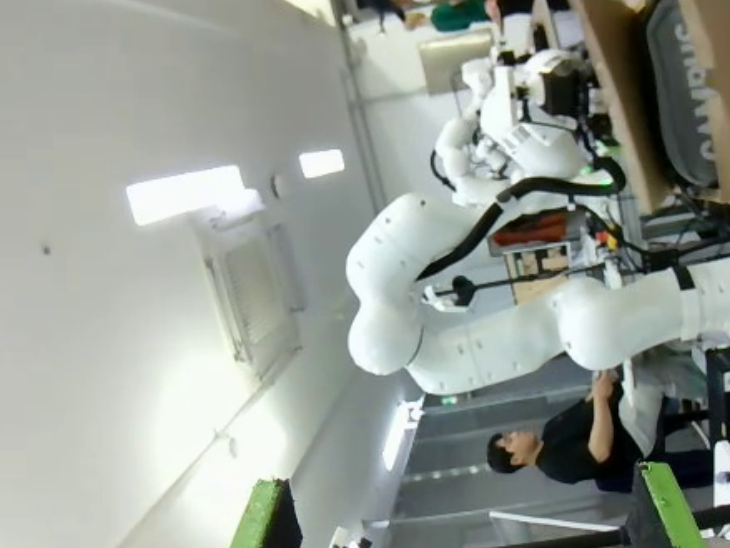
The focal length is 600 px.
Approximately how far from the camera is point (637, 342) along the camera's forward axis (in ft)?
2.778

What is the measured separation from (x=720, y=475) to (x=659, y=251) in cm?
138.4

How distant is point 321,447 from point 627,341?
117.23 inches

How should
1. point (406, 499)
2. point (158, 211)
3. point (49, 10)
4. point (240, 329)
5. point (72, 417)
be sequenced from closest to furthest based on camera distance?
point (72, 417) < point (49, 10) < point (158, 211) < point (240, 329) < point (406, 499)

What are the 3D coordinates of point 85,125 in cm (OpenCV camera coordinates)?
(-108.8, -59.1, 215.1)

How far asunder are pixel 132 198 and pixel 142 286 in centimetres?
36.7

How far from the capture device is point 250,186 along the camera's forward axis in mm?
3435

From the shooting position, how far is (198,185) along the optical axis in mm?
2914

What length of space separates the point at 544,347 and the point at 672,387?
201.6 cm

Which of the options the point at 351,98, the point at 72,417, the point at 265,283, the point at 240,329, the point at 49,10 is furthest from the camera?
the point at 351,98

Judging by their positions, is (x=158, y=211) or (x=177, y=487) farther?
(x=158, y=211)

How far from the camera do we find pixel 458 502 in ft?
14.195

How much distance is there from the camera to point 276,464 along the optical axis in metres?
3.001

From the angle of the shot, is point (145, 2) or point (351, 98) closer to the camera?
point (145, 2)

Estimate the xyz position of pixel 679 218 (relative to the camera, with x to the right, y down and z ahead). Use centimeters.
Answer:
(148.0, -29.2, 261.0)

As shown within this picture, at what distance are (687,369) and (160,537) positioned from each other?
7.739 ft

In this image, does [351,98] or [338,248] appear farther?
[351,98]

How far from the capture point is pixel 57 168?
6.444ft

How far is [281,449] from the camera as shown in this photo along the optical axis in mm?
3085

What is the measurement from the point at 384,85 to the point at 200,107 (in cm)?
344.1

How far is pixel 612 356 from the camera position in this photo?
85.0cm

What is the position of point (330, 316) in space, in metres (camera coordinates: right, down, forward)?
(-0.243, 0.290, 4.192)

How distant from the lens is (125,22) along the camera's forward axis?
2497mm
